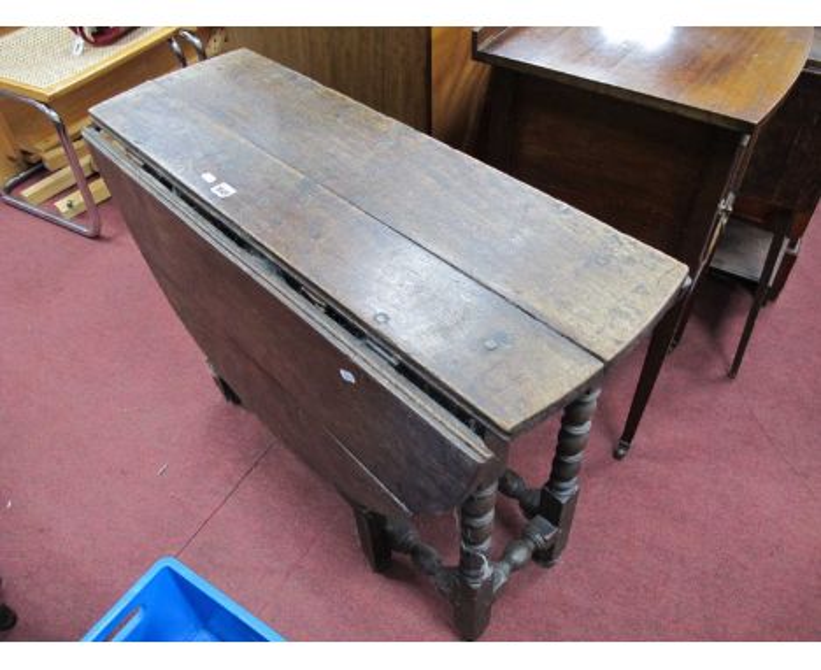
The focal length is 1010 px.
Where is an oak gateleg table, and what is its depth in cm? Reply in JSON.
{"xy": [379, 304], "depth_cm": 169.5}
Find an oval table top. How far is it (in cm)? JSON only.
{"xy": [402, 234], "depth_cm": 180.7}
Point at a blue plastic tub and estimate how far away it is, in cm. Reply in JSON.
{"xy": [178, 612], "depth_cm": 214.6}
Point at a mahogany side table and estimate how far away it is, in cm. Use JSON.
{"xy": [639, 132], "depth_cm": 204.2}
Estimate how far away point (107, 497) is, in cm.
258.0
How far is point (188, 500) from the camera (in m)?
2.567
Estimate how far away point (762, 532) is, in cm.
243.0
